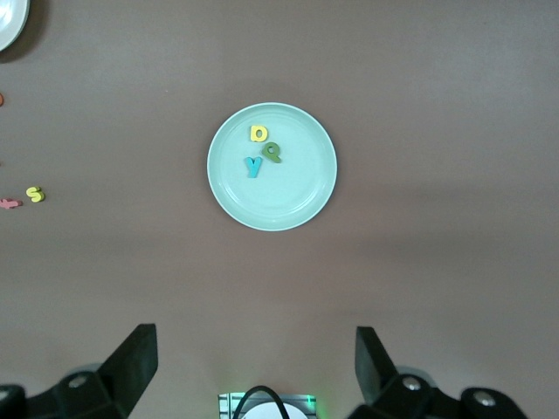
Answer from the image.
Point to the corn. The camera can't see the corn from here.
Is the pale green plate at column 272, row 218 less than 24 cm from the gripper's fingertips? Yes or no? no
